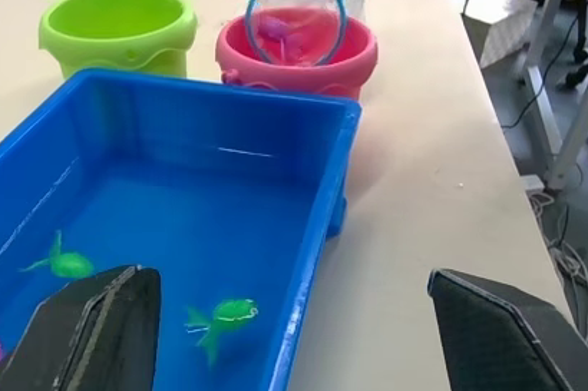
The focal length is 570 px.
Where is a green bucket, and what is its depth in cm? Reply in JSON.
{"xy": [115, 12], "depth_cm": 45.0}
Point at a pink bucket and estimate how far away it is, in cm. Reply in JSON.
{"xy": [342, 79], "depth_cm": 37.3}
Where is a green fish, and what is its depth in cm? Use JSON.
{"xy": [233, 312], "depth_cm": 29.6}
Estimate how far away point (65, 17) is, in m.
0.425
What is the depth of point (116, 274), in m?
0.083
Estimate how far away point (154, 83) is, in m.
0.373
